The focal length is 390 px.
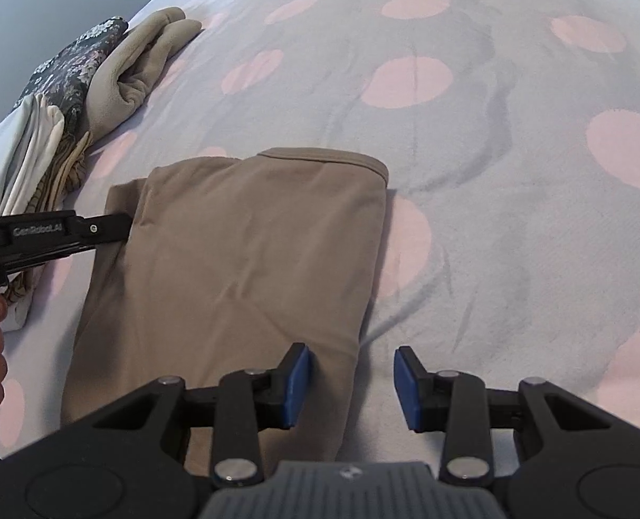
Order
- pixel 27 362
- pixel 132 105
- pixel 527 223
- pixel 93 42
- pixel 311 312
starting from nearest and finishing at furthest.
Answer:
pixel 311 312, pixel 527 223, pixel 27 362, pixel 132 105, pixel 93 42

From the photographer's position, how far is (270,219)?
0.20 meters

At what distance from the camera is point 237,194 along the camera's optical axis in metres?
0.21

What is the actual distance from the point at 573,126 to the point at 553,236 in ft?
0.30

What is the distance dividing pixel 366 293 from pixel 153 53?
475mm

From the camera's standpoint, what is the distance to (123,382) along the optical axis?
18.7 centimetres

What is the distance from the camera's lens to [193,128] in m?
0.36

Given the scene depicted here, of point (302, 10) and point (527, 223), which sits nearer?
point (527, 223)

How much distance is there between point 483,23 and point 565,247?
0.25 metres

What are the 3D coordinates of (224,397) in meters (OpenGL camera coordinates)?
(-0.022, -0.030, -0.083)

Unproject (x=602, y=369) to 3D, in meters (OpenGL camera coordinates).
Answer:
(0.127, -0.050, -0.142)

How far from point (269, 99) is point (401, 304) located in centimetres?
23.4

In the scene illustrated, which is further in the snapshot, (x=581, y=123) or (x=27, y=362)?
(x=27, y=362)

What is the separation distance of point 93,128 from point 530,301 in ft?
1.56

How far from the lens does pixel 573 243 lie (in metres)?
0.18

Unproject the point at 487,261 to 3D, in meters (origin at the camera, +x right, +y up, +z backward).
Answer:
(0.085, -0.001, -0.189)

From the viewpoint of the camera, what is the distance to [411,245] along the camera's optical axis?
0.685ft

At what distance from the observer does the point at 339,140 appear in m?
0.27

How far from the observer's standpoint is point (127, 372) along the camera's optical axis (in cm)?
18.9

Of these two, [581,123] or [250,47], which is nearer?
[581,123]

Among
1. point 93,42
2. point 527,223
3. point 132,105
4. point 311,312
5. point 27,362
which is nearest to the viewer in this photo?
point 311,312

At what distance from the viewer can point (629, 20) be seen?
0.805 ft

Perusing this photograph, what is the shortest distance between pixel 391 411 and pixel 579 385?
3.47 inches
